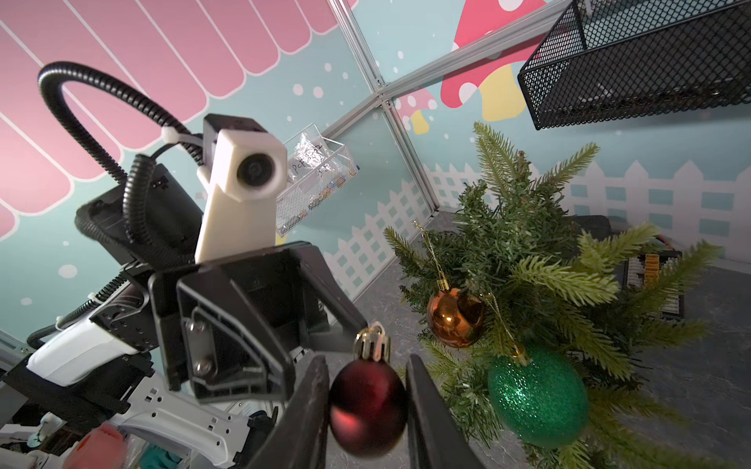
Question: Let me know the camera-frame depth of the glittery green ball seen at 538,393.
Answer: Approximately 16.3 cm.

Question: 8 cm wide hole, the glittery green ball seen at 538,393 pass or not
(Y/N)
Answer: Y

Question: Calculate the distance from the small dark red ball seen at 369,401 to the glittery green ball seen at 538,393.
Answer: Approximately 13.8 cm.

